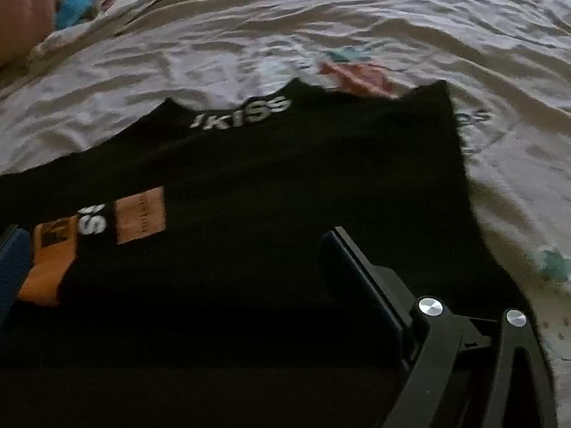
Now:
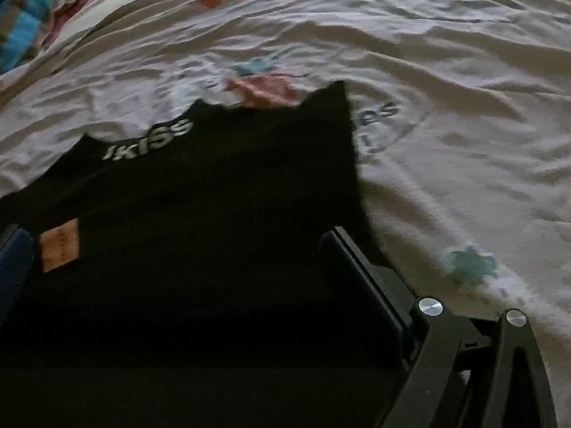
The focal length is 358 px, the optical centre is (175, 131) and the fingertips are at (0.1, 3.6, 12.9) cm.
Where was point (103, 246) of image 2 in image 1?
[191, 220]
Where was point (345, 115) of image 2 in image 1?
[450, 114]
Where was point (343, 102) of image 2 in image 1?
[448, 102]
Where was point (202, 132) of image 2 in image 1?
[300, 112]
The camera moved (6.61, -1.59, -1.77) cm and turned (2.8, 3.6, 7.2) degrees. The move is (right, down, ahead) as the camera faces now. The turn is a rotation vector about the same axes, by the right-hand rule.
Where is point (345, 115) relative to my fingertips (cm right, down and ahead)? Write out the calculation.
Same point in image 1: (450, 114)
Lens distortion: too large to triangulate
Depth by eye ~ 23.7 cm
Right of the camera ~ 12.2 cm
Down from the camera ~ -1.2 cm
Offset = (right, down, depth) - fingertips = (12.2, -1.2, 23.7) - (0.1, 3.6, 12.9) = (12.1, -4.8, 10.8) cm
Would the fingertips close on that exact spot? no
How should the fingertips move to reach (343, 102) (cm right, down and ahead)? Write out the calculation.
Same point in image 1: (448, 102)
Lens distortion: too large to triangulate
Depth by eye ~ 24.4 cm
Right of the camera ~ 12.5 cm
Down from the camera ~ -2.2 cm
Offset = (right, down, depth) - fingertips = (12.5, -2.2, 24.4) - (0.1, 3.6, 12.9) = (12.4, -5.8, 11.5) cm
Would the fingertips close on that exact spot? no
